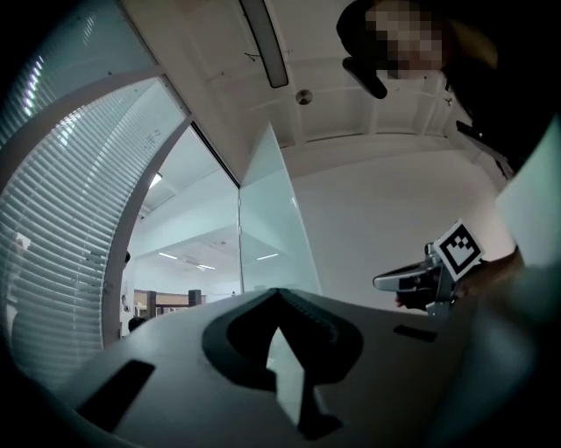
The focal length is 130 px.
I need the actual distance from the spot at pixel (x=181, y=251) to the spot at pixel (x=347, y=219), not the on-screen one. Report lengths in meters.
distance from the spot at pixel (x=181, y=251) to the spot at pixel (x=347, y=219) is roughly 3.000 meters
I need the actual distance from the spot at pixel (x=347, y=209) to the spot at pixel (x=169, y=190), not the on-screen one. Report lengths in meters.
distance from the spot at pixel (x=347, y=209) to the spot at pixel (x=169, y=190) is roughly 3.701 meters
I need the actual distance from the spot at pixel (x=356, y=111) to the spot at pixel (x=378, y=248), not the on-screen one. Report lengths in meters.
distance from the spot at pixel (x=356, y=111) to the spot at pixel (x=378, y=248) is roughly 2.540 meters
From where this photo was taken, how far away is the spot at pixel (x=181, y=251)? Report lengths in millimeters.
The spot at pixel (x=181, y=251) lies at roughly 2305 millimeters from the camera.
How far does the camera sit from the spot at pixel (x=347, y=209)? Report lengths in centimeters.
Measured from the camera, the spot at pixel (x=347, y=209) is 142.5 centimeters away.
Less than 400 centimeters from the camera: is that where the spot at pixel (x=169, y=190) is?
Yes.
